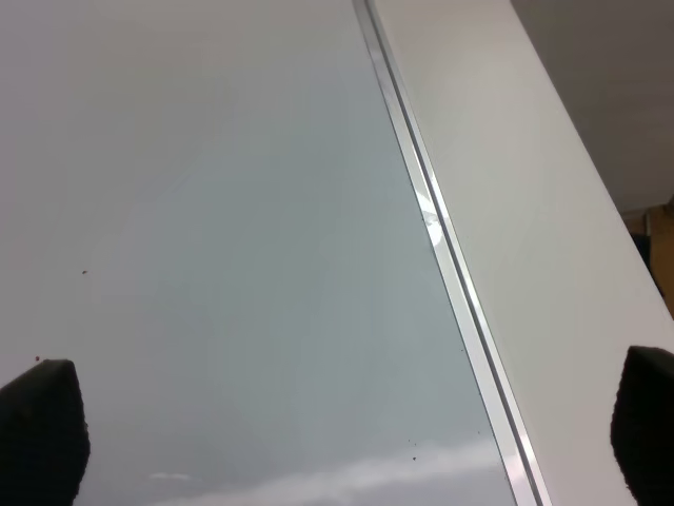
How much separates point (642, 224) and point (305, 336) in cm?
107.9

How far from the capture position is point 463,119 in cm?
49.5

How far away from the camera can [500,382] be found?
1.209 feet

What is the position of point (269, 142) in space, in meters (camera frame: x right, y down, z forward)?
(-0.050, -0.087, 0.485)

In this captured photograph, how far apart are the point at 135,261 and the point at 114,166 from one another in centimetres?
9.3

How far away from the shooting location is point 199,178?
18.30 inches

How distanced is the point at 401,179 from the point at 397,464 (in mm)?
205

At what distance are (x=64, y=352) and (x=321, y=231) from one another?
17.8 cm

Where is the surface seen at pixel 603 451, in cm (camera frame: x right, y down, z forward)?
(14.4, 10.4, 34.4)

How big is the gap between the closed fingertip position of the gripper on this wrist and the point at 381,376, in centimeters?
25.6

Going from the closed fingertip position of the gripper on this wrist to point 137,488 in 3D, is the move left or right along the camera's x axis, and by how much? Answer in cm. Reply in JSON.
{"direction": "left", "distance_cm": 10.9}

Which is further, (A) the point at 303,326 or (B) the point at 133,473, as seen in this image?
(A) the point at 303,326

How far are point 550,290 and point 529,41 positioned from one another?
25.2 cm

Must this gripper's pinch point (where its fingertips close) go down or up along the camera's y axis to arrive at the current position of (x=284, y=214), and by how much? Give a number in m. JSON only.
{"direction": "up", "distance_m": 0.060}

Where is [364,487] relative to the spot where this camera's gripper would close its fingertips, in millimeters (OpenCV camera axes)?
(11, 91, 216)

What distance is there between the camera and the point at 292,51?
548 millimetres

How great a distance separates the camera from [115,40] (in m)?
0.56

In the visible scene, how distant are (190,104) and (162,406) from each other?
0.26 m

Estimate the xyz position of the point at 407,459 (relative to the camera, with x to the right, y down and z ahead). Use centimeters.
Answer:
(3.9, 10.9, 34.4)

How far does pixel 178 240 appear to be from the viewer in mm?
432

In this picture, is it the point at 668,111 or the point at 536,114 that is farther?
the point at 668,111

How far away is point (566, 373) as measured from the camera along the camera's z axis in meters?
0.37

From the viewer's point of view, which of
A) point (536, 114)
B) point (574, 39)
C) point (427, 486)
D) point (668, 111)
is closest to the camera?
point (427, 486)

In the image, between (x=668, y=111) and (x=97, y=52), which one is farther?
(x=668, y=111)

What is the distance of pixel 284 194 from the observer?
455mm

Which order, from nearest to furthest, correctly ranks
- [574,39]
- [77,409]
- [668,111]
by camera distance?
1. [77,409]
2. [574,39]
3. [668,111]

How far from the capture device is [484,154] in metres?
0.47
